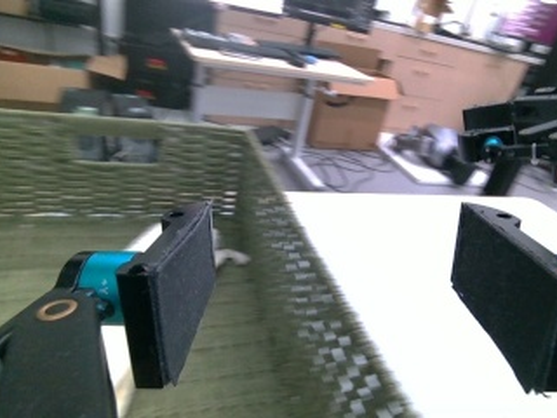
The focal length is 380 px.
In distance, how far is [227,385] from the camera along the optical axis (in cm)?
27.8

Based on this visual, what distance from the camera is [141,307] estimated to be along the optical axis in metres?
0.07

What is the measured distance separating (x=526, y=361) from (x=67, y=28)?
10.605 feet

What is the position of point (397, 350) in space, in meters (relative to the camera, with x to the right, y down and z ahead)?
(0.109, 0.129, 0.338)

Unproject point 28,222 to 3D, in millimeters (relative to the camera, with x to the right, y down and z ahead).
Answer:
(-256, 13, 400)

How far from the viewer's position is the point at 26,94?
7.223 feet

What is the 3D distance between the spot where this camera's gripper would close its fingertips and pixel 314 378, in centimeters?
15.8

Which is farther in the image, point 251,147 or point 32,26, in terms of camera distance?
point 32,26

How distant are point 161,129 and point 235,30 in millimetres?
2021

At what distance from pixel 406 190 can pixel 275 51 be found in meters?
1.15

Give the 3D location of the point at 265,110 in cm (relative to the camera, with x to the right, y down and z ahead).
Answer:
(-6.8, -54.0, 208.2)

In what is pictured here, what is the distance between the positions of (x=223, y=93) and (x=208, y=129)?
5.461 ft

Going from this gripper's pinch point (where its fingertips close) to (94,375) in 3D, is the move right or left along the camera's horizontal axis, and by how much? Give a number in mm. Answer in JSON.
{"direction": "left", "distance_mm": 40}

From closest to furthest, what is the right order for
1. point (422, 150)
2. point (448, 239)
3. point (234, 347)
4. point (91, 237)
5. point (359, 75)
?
point (234, 347) < point (91, 237) < point (448, 239) < point (359, 75) < point (422, 150)

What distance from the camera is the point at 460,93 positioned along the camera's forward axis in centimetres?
306.0

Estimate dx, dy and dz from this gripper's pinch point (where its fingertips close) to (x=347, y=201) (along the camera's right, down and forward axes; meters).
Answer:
(0.092, -0.020, 0.469)

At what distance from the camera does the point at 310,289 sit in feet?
0.80

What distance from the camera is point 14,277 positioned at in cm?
33.4

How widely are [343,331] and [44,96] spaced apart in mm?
2547

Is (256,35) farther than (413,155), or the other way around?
(413,155)

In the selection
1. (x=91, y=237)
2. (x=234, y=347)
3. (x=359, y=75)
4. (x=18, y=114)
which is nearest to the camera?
(x=234, y=347)

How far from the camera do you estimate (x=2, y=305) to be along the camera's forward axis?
30.8 centimetres

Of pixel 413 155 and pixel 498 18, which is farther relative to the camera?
pixel 498 18

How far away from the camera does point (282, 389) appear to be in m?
0.28

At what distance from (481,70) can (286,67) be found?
2.25m

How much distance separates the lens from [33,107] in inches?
88.31

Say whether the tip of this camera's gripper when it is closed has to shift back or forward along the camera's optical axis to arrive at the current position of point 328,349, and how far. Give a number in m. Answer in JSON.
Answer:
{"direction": "forward", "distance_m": 0.108}
